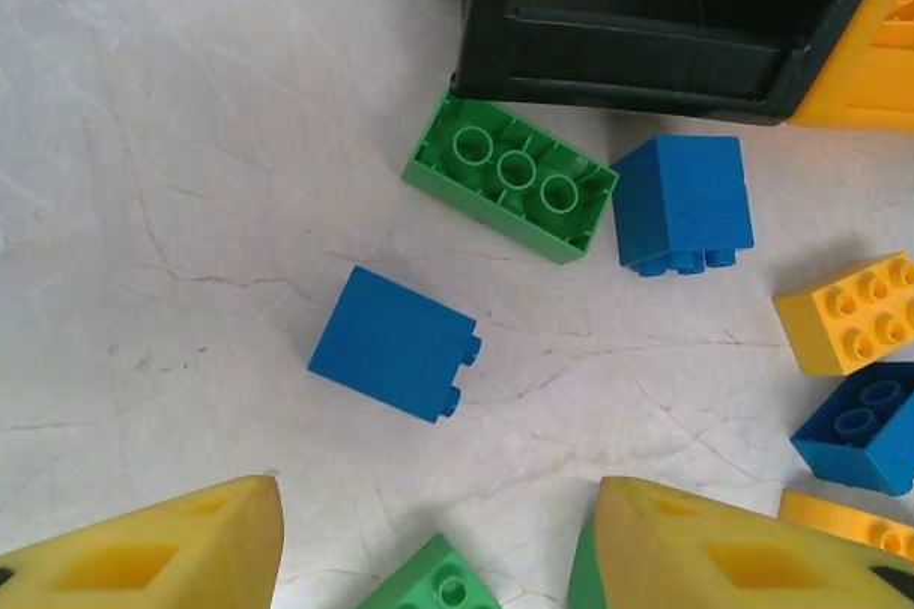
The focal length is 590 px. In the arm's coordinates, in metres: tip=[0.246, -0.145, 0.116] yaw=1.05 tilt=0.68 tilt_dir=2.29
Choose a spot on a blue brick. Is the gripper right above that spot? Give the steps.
Blue brick: at (872, 450)
Where the gripper would land: (358, 451)
Error right in the picture ≈ 0.163 m
Error up in the picture ≈ -0.002 m
Picture right, in the arm's axes = (cos(yaw), sin(yaw)) = (cos(1.05), sin(1.05)) = (0.498, 0.867)
Picture up, in the arm's axes = (-sin(yaw), cos(yaw)) = (-0.867, 0.498)
Move = error right · picture right + error up · picture up = 0.163 · (0.498, 0.867) + (-0.002) · (-0.867, 0.498) = (0.083, 0.140) m
New position = tip + move = (0.246, -0.145) + (0.083, 0.140) = (0.329, -0.005) m
Distance to move = √(0.083² + 0.140²) = 0.163 m
Lined up (within 0.02 m)? 0.163 ≥ 0.02, so no
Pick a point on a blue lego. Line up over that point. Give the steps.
Blue lego: at (394, 345)
Where the gripper would land: (358, 451)
Error right in the picture ≈ 0.005 m
Error up in the picture ≈ 0.031 m
Picture right, in the arm's axes = (cos(yaw), sin(yaw)) = (cos(1.05), sin(1.05)) = (0.498, 0.867)
Picture up, in the arm's axes = (-sin(yaw), cos(yaw)) = (-0.867, 0.498)
Move = error right · picture right + error up · picture up = 0.005 · (0.498, 0.867) + 0.031 · (-0.867, 0.498) = (-0.024, 0.020) m
New position = tip + move = (0.246, -0.145) + (-0.024, 0.020) = (0.222, -0.125) m
Distance to move = √((-0.024)² + 0.020²) = 0.031 m
Lined up before moving (within 0.02 m)? 0.031 ≥ 0.02, so no
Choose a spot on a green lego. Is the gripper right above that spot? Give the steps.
Green lego: at (481, 160)
Where the gripper would land: (358, 451)
Error right in the picture ≈ 0.036 m
Error up in the picture ≈ 0.092 m
Picture right, in the arm's axes = (cos(yaw), sin(yaw)) = (cos(1.05), sin(1.05)) = (0.498, 0.867)
Picture up, in the arm's axes = (-sin(yaw), cos(yaw)) = (-0.867, 0.498)
Move = error right · picture right + error up · picture up = 0.036 · (0.498, 0.867) + 0.092 · (-0.867, 0.498) = (-0.062, 0.077) m
New position = tip + move = (0.246, -0.145) + (-0.062, 0.077) = (0.184, -0.068) m
Distance to move = √((-0.062)² + 0.077²) = 0.099 m
Lined up (within 0.02 m)? 0.099 ≥ 0.02, so no
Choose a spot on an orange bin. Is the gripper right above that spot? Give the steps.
Orange bin: at (869, 87)
Where the gripper would land: (358, 451)
Error right in the picture ≈ 0.166 m
Error up in the picture ≈ 0.119 m
Picture right, in the arm's axes = (cos(yaw), sin(yaw)) = (cos(1.05), sin(1.05)) = (0.498, 0.867)
Picture up, in the arm's axes = (-sin(yaw), cos(yaw)) = (-0.867, 0.498)
Move = error right · picture right + error up · picture up = 0.166 · (0.498, 0.867) + 0.119 · (-0.867, 0.498) = (-0.021, 0.203) m
New position = tip + move = (0.246, -0.145) + (-0.021, 0.203) = (0.225, 0.058) m
Distance to move = √((-0.021)² + 0.203²) = 0.204 m
Lined up (within 0.02 m)? 0.204 ≥ 0.02, so no
